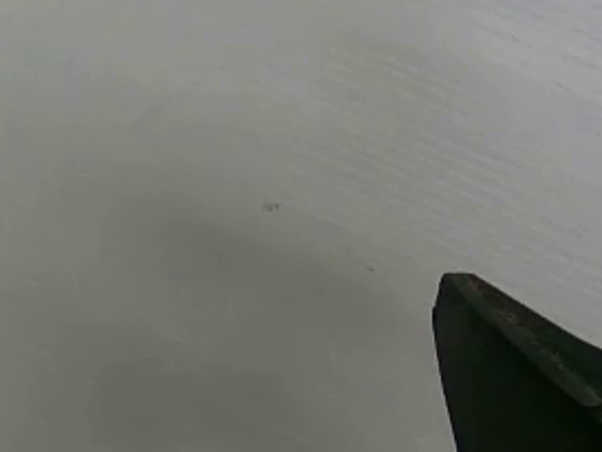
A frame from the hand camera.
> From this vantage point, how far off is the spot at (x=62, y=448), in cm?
~31.4 cm
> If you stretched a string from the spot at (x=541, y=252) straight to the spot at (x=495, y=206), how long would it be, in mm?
~20 mm
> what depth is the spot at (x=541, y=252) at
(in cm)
~27.4 cm
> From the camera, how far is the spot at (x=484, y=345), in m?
~0.126 m
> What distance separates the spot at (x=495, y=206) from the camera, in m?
~0.273 m
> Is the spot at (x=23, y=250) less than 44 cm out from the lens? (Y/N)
Y
